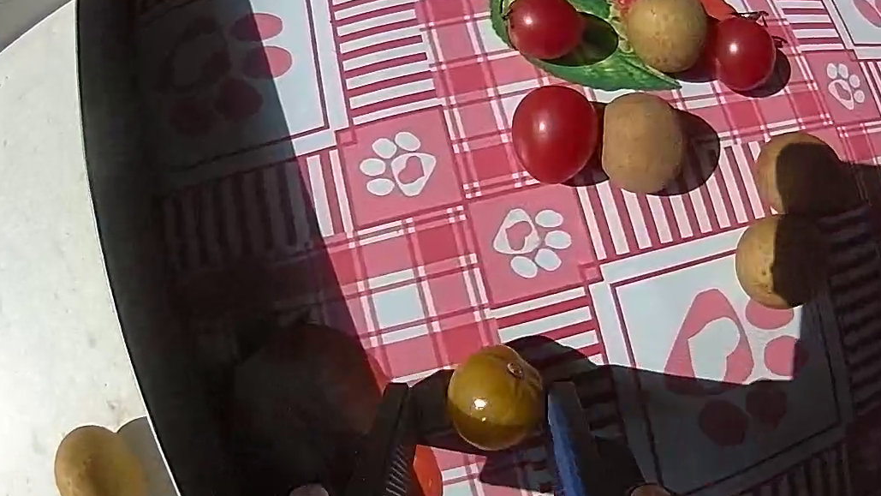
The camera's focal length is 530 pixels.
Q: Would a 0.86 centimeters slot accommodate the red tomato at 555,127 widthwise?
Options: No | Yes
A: No
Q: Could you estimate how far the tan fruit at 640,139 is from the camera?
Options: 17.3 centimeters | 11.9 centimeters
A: 11.9 centimeters
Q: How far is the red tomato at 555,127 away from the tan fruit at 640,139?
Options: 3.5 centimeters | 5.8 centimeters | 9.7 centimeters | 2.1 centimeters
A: 2.1 centimeters
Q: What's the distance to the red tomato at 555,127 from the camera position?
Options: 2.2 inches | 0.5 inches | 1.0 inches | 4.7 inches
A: 4.7 inches
